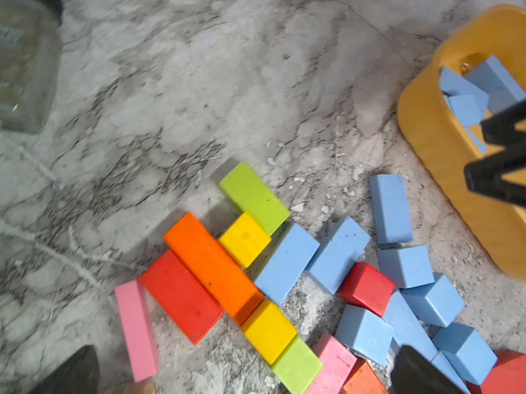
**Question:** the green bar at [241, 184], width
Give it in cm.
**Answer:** Approx. 2.8 centimeters.

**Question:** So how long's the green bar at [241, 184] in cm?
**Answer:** Approx. 5.8 centimeters.

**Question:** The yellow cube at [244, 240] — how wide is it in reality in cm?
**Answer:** Approx. 3.0 centimeters.

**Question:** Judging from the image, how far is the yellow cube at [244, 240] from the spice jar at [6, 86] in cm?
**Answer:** Approx. 19.0 centimeters.

